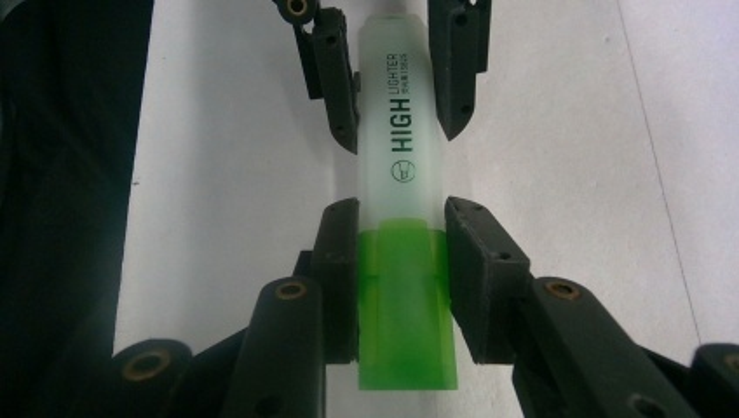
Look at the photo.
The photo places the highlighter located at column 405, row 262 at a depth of 80 mm.
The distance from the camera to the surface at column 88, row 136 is 148 mm.
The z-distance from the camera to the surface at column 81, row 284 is 136 mm.
